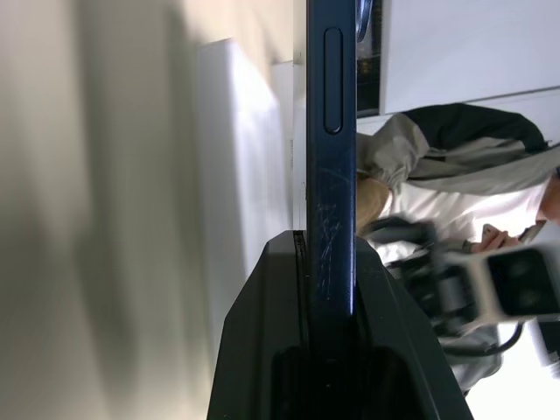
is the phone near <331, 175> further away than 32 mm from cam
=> yes
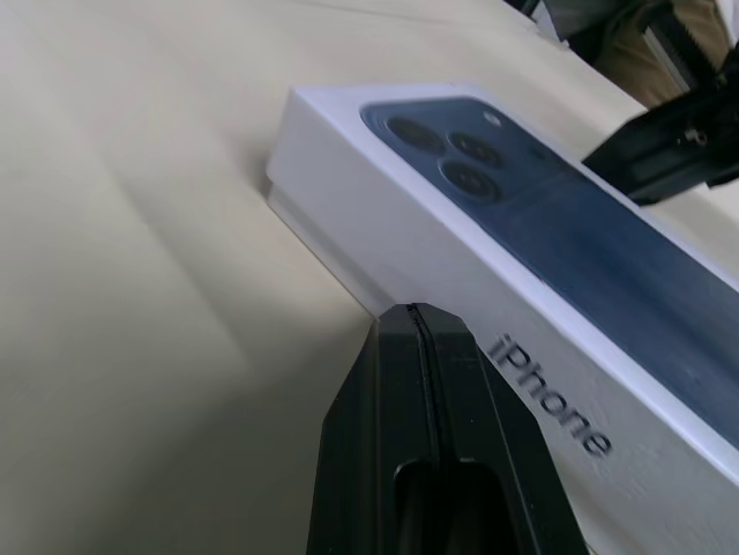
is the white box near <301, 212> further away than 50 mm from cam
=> yes
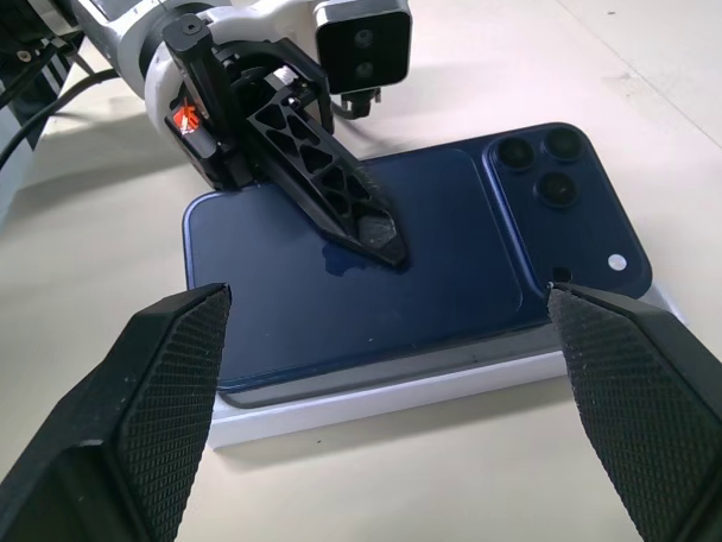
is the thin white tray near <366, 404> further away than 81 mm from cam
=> yes
